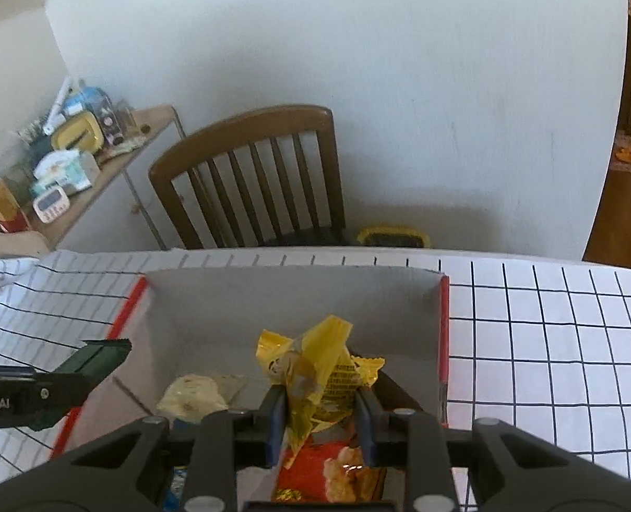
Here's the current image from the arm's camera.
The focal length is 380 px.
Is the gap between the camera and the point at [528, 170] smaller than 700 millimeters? No.
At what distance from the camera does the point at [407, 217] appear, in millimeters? I'd estimate 1213 millimeters.
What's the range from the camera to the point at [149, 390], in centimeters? Somewhere near 34.2 centimeters.
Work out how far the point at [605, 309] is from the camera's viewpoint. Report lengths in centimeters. It's 34.1 centimeters away.
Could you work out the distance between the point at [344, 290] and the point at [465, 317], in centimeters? I'd say 14.7 centimeters.
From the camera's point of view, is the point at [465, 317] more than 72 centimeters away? No.
